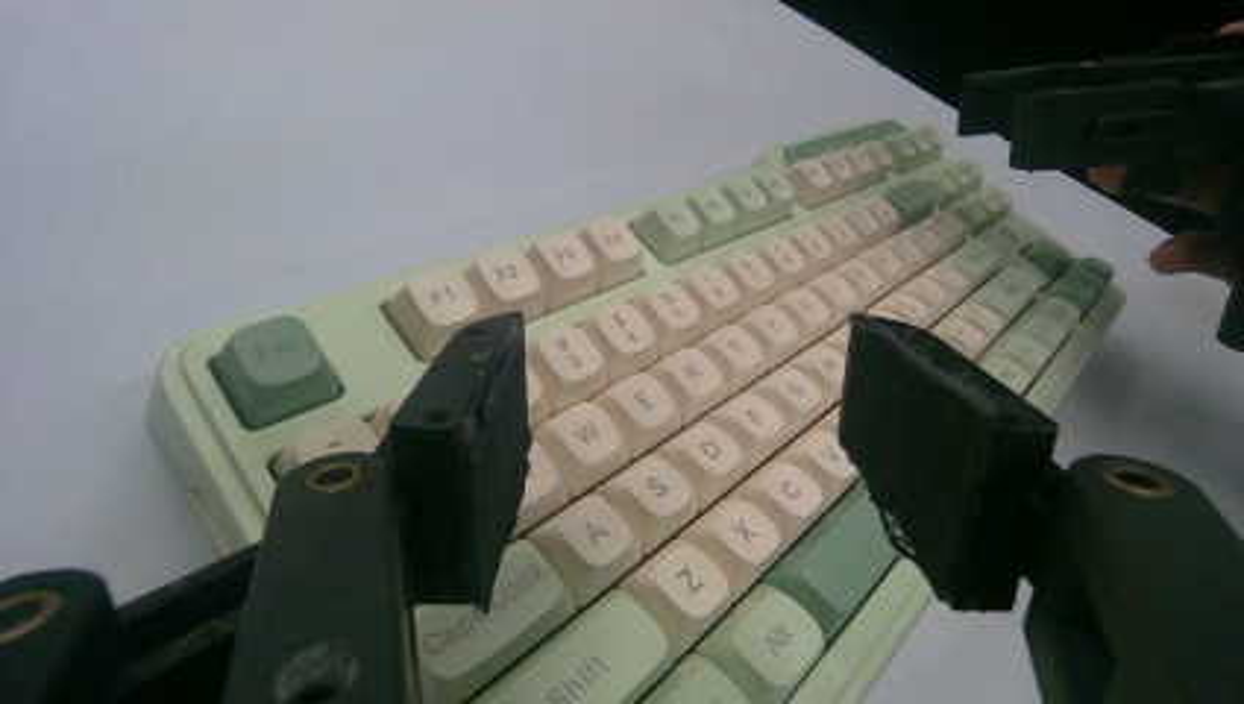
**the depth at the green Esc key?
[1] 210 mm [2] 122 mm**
2

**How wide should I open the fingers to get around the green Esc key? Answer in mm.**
20 mm

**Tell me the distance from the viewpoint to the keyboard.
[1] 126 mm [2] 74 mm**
1

